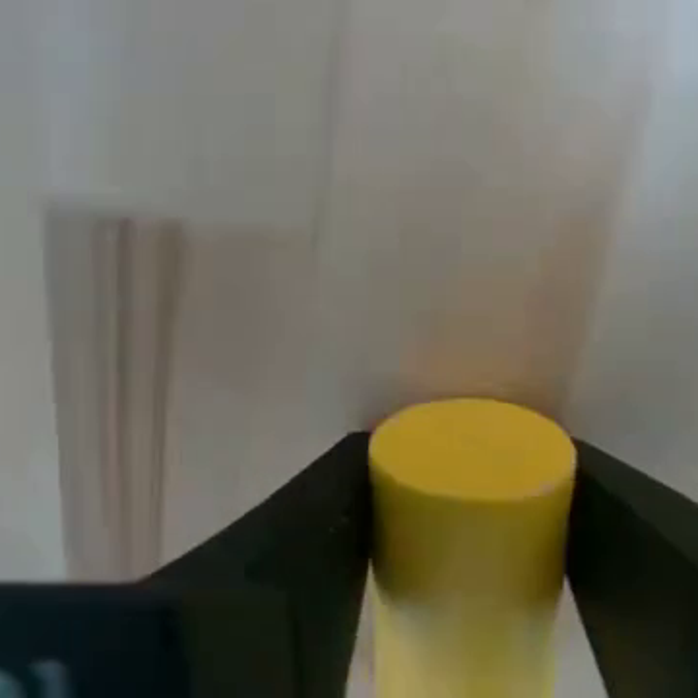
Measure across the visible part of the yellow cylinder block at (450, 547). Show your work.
Real span ≈ 2.7 cm
Edge pixels: (375, 547), (565, 547)
Span in pixels = 565 - 375 = 190 px
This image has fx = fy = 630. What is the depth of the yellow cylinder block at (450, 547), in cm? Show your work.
Distance = focal length * real span / span in pixels = 630 * 2.7 / 190 = 9.0 cm
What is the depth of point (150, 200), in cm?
10.0
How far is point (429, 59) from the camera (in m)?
0.090
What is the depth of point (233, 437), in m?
0.113
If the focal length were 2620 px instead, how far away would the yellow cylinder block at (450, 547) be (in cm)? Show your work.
Distance = focal length * real span / span in pixels = 2620 * 2.7 / 190 = 37.2 cm
